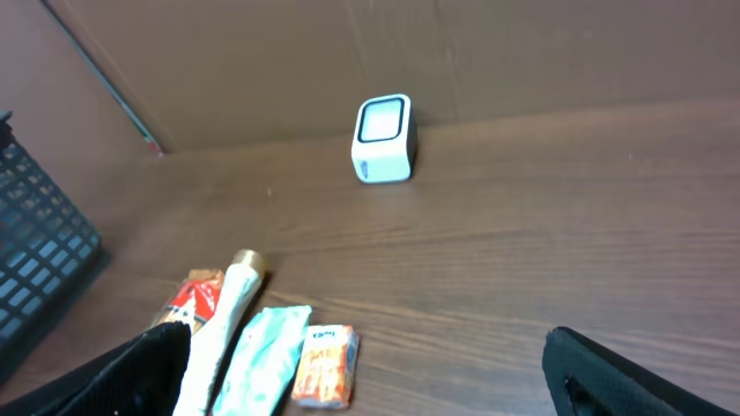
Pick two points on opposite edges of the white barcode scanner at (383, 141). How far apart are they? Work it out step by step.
Physical size ~ 14.0 cm
Edges: (383, 96), (383, 182)
Apparent size = 182 - 96 = 86 px
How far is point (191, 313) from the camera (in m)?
0.467
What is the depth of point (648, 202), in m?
0.411
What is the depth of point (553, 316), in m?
0.353
